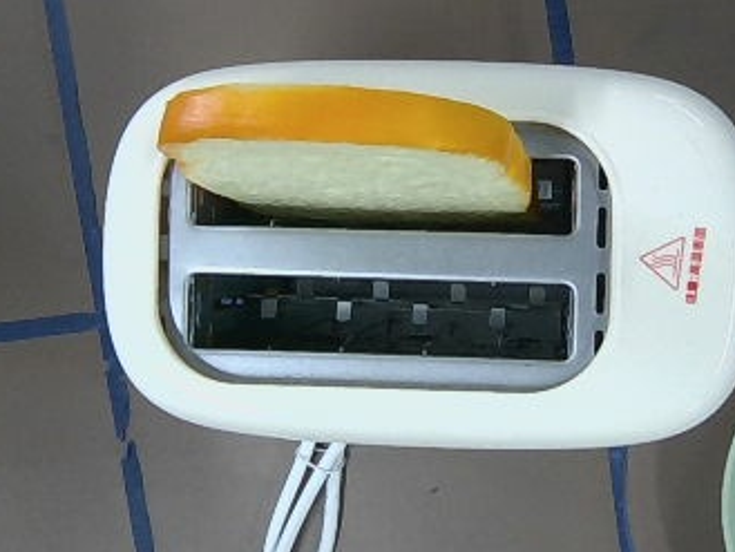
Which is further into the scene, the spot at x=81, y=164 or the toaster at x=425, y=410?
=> the spot at x=81, y=164
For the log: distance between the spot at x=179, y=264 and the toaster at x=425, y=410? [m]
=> around 0.097 m
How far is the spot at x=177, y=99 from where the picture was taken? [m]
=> around 0.283 m
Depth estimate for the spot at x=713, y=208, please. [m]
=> around 0.323 m
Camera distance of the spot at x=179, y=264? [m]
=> around 0.359 m
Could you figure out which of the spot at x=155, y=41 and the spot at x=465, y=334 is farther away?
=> the spot at x=155, y=41
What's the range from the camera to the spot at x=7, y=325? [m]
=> around 0.549 m
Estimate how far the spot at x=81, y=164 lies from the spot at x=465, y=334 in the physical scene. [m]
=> around 0.259 m
